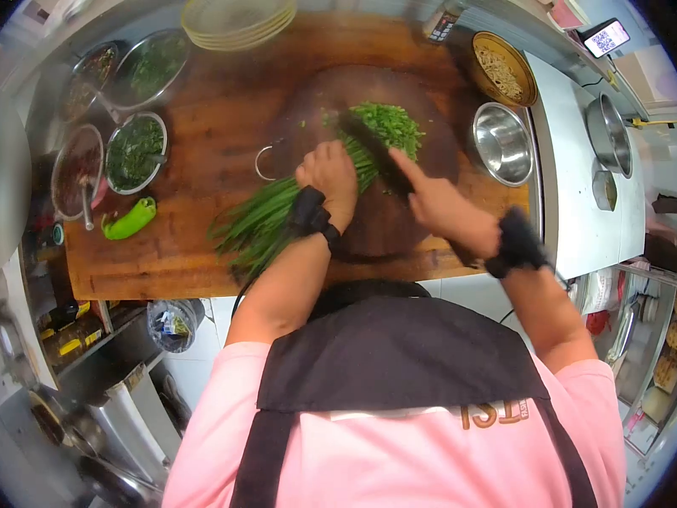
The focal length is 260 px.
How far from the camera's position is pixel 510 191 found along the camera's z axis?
49.3 centimetres

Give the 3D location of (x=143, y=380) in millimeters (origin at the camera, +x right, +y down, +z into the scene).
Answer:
(-743, 483, 698)

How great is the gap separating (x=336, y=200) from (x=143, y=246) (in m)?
0.395

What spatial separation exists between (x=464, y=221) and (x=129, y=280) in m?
0.613

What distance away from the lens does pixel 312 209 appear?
0.316 m

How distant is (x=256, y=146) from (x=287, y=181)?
0.095 meters

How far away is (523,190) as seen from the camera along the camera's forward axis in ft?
1.671

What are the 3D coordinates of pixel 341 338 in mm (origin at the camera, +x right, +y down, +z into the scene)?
(3, 65, 194)

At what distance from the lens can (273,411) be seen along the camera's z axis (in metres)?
0.140

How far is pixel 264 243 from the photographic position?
409mm

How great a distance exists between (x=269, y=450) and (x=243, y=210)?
376 mm

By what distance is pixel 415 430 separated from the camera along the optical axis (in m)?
0.124

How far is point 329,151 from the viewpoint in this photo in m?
0.361

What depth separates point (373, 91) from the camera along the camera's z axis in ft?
1.322

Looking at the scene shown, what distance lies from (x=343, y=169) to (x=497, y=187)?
14.29 inches

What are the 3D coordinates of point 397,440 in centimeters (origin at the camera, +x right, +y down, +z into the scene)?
(3.6, 10.7, 12.0)

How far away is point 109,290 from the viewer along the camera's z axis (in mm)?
417
